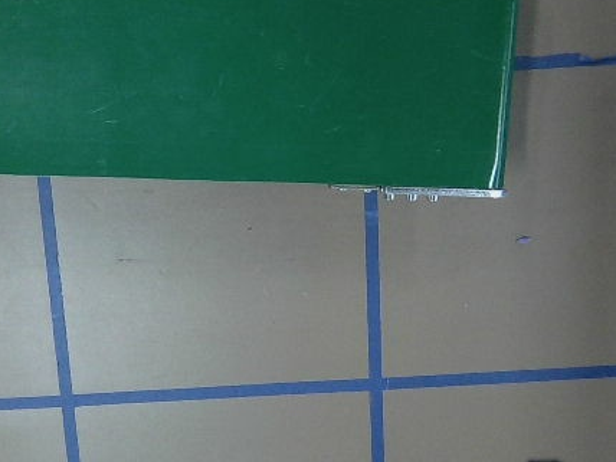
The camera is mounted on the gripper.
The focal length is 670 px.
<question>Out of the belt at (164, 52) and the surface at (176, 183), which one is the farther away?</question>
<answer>The surface at (176, 183).</answer>
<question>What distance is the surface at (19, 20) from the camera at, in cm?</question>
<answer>40.8 cm.</answer>
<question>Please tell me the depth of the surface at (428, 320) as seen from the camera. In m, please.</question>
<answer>0.528 m.</answer>
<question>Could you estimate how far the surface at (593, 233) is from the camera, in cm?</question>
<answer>52.3 cm.</answer>
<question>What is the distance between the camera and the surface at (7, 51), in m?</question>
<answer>0.410 m.</answer>
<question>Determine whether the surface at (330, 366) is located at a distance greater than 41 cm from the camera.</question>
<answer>Yes.</answer>
